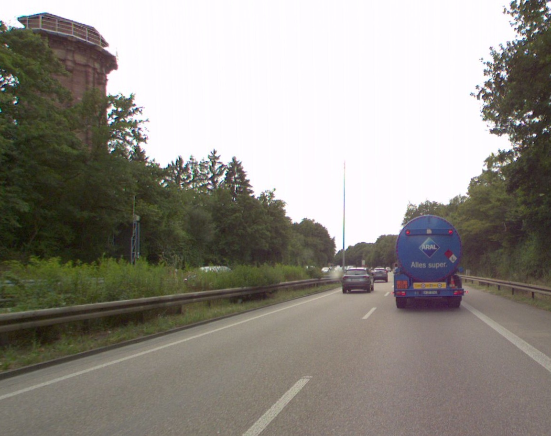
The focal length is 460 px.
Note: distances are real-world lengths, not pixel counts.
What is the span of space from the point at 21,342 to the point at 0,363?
1.56 m

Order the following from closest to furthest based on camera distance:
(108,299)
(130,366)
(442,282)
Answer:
(130,366) → (108,299) → (442,282)

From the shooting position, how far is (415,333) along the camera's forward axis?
9.97 m

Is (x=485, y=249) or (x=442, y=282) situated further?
(x=485, y=249)

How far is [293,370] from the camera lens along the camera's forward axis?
7.01 meters

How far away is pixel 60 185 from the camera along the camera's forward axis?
122 ft

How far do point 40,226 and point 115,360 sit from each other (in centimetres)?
3564

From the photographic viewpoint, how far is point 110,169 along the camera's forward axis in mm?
40487

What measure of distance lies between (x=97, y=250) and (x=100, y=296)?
92.1 feet

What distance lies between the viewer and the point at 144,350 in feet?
32.9

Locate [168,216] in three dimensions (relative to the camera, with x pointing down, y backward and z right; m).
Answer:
(0.06, -47.77, -9.07)

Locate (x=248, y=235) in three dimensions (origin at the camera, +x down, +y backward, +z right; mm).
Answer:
(2586, -68881, -3059)

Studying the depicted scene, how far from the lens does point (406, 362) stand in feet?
23.1

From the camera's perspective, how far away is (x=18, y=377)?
830 cm

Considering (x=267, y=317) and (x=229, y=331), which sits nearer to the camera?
(x=229, y=331)

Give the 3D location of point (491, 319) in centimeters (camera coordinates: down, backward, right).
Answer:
(281, -1195, 605)

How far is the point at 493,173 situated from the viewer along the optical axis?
4402 centimetres

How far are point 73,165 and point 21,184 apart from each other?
3.42m

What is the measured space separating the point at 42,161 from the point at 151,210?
24.8ft

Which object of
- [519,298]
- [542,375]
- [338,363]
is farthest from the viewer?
[519,298]

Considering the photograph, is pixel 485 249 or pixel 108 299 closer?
pixel 108 299

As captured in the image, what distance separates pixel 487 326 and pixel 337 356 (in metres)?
5.07

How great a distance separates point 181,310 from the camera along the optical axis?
50.3 ft
